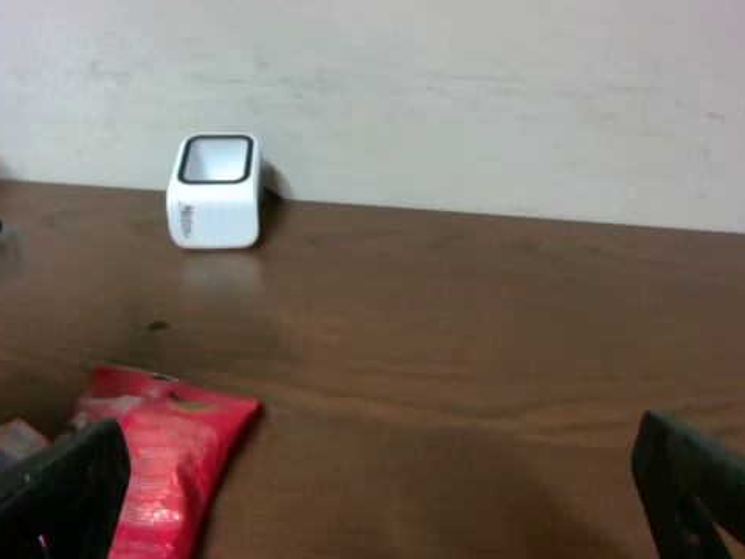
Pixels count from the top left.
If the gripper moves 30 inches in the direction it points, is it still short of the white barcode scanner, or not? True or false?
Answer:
false
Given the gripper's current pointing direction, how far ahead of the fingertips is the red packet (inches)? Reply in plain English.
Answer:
For the fingertips to be even with the red packet, the arm must advance 5.6 inches.
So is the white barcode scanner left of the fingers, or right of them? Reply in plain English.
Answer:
In the photo, the white barcode scanner is found to the left of the gripper.
